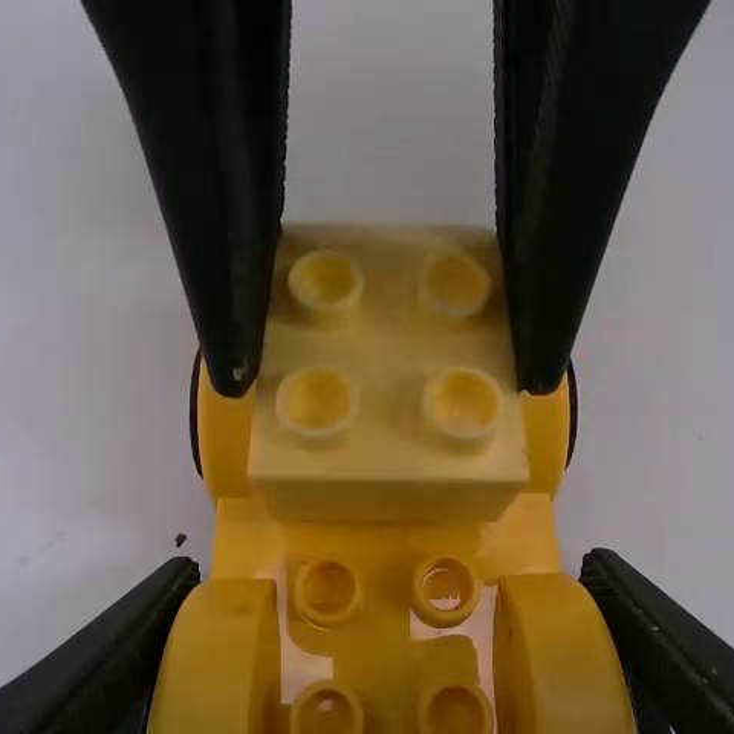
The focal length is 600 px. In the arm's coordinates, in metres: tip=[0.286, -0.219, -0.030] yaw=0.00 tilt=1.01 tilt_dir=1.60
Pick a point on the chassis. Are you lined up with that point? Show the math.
Chassis: at (402, 673)
Going straight down, the gripper lands at: (390, 589)
Error right in the image ≈ 0.002 m
Error up in the image ≈ -0.013 m
Image right, in the arm's axes = (cos(yaw), sin(yaw)) = (cos(0.00), sin(0.00)) = (1.000, 0.000)
Image up, in the arm's axes = (-sin(yaw), cos(yaw)) = (0.000, 1.000)
Move = error right * image right + error up * image up = 0.002 * (1.000, 0.000) + (-0.013) * (0.000, 1.000) = (0.002, -0.013) m
Target = tip + move = (0.286, -0.219) + (0.002, -0.013) = (0.288, -0.232) m
Length of the move = sqrt(0.002^2 + (-0.013)^2) = 0.013 m
Lined up (within 0.02 m)? 0.013 < 0.02, so yes
